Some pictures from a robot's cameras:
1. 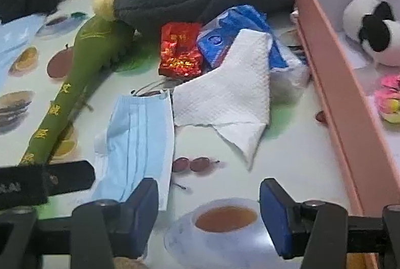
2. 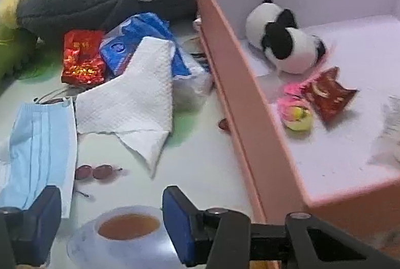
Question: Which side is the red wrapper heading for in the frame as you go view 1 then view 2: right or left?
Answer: left

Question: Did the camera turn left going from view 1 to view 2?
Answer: no

